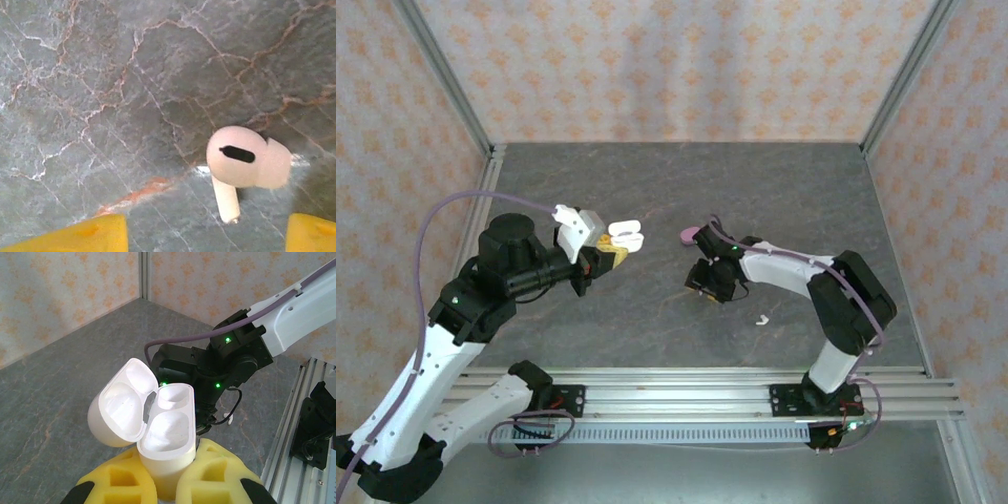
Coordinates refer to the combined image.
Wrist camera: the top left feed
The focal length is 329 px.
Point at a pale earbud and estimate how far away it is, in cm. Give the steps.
Position in the image: (244, 163)
Endpoints: (211, 179), (291, 159)
Size in pixels = √((291 - 211)² + (179 - 159)²) = 82 px
Physical size ≈ 2.2 cm
Distance = focal length × physical size / size in pixels = 329 × 2.2 / 82 = 8.8 cm
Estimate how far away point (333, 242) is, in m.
0.07
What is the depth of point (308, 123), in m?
0.08
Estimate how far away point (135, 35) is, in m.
0.09
